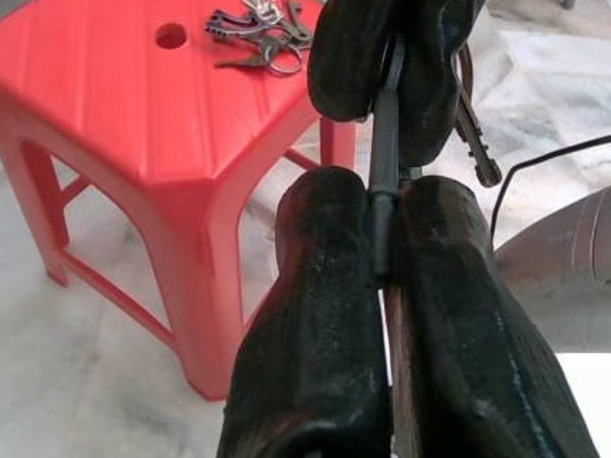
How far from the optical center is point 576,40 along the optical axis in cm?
120.8

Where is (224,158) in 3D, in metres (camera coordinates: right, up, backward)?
(-0.064, 0.057, -0.451)

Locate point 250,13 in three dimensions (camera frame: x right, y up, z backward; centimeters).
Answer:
(-5.2, 20.0, -51.7)

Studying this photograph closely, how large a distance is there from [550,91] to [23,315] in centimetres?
103.4

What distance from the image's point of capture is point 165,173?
444 millimetres

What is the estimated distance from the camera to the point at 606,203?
1.059ft

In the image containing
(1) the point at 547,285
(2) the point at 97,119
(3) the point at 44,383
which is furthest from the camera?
(3) the point at 44,383

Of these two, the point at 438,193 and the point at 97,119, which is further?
the point at 97,119

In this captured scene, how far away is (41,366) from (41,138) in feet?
1.46

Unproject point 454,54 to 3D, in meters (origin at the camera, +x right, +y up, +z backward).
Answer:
(0.030, 0.035, -0.111)

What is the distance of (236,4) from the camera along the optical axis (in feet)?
1.75

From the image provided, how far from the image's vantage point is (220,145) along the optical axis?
0.46m

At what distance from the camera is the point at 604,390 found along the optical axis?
830 millimetres

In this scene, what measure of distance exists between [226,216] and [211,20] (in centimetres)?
18.1

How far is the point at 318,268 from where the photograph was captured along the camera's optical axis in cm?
7.2

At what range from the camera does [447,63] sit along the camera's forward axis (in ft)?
0.36

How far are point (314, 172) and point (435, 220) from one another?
1.02 inches

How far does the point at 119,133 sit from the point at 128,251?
47.4 cm

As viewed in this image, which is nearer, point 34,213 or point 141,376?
point 34,213

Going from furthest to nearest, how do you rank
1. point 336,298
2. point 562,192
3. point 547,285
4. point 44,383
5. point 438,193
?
point 562,192 > point 44,383 > point 547,285 > point 438,193 > point 336,298

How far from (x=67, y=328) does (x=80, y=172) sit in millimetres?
433

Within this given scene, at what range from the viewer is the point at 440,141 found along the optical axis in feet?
0.39

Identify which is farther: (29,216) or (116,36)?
(29,216)
